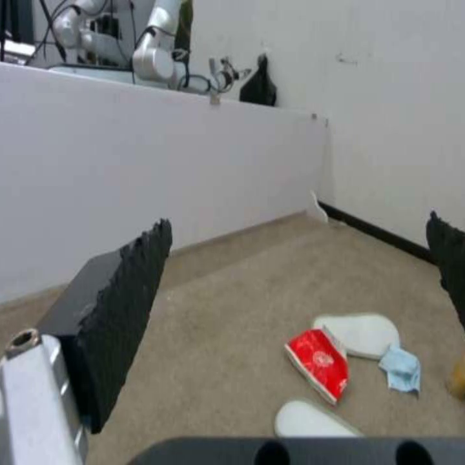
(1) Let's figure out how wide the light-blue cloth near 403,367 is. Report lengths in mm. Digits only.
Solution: 97
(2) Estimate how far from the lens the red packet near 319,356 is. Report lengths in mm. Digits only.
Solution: 752
